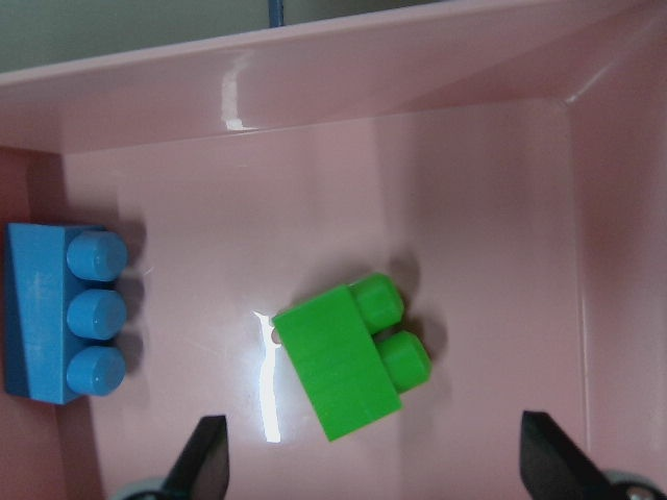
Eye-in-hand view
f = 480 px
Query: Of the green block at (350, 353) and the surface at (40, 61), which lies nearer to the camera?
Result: The green block at (350, 353)
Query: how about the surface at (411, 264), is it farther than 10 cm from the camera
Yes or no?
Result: Yes
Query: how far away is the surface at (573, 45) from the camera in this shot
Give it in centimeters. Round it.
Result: About 17 cm
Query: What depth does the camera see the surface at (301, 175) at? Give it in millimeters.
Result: About 257 mm
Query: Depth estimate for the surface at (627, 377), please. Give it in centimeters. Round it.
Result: About 19 cm
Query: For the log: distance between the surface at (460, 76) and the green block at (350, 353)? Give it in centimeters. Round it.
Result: About 13 cm
